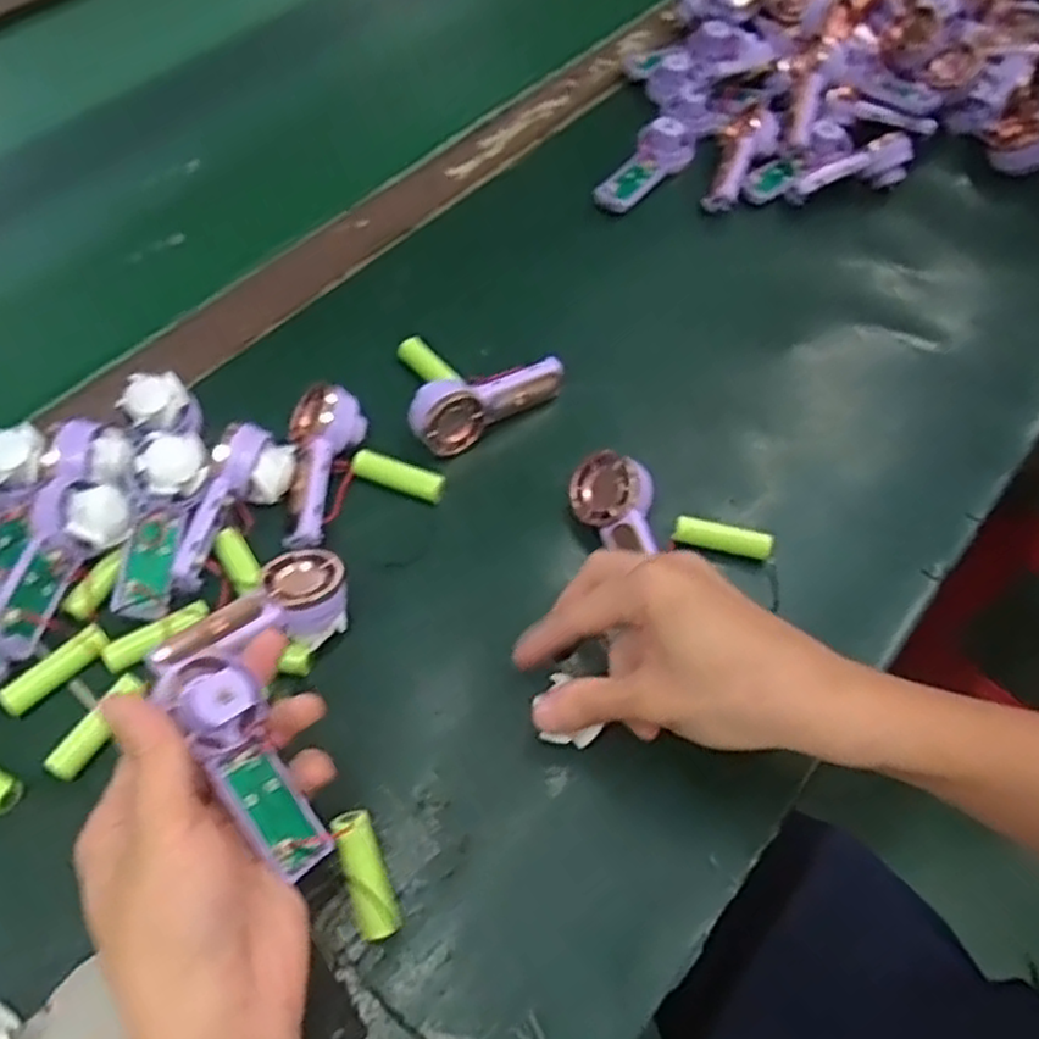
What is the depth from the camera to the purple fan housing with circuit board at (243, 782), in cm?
34.3
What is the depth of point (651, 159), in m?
0.624
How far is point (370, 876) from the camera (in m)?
0.353
